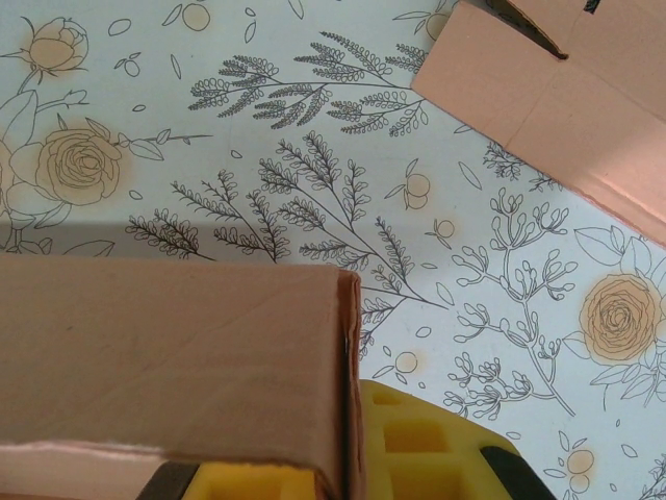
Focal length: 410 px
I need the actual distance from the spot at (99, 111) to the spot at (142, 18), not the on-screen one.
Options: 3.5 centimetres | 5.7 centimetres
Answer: 3.5 centimetres
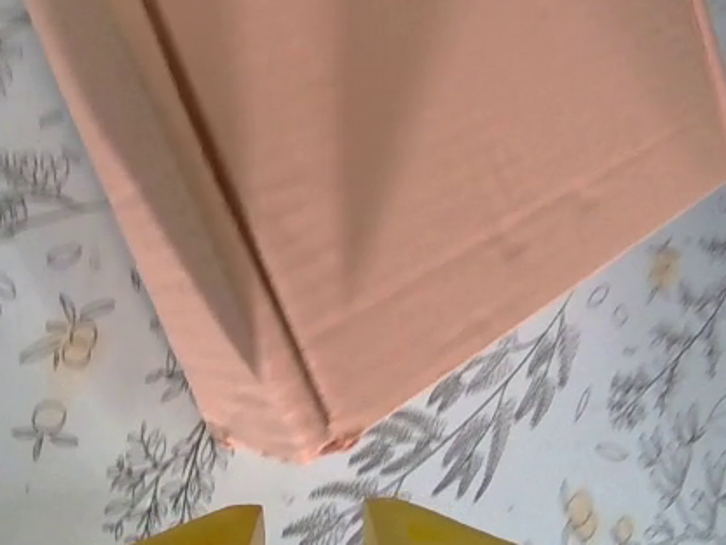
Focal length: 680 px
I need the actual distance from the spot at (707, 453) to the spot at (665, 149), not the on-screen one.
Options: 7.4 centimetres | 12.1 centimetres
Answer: 12.1 centimetres
